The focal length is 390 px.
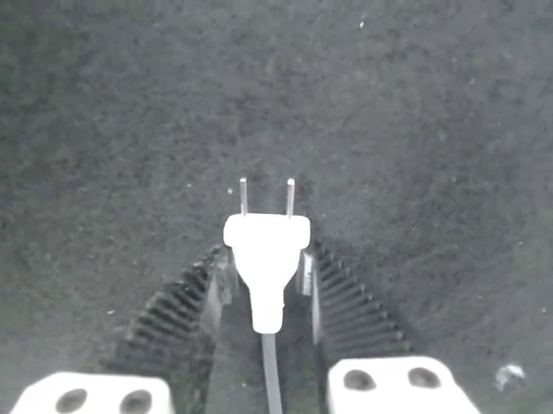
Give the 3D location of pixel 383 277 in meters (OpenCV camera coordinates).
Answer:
(0.037, 0.025, 0.129)

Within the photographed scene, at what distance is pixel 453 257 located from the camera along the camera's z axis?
5.10 inches

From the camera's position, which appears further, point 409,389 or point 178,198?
point 178,198

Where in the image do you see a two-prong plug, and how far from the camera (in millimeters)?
[267,247], 110 millimeters

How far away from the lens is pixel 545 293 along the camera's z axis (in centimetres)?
13.8

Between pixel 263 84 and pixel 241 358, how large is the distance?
3.52 inches

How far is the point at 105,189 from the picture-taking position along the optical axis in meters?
0.111

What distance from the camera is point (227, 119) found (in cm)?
10.8

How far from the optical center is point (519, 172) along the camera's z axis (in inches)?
4.80

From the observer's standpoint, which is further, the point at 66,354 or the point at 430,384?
the point at 66,354

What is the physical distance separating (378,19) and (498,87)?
0.134ft

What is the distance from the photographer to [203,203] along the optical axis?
4.52 inches

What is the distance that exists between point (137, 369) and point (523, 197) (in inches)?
4.77

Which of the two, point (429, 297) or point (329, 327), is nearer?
point (329, 327)

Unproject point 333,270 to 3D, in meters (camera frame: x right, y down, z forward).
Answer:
(0.017, 0.019, 0.107)

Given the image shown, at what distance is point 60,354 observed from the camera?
0.126 m

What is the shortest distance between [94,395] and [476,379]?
13.8 centimetres

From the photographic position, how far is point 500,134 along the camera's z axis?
11.7cm
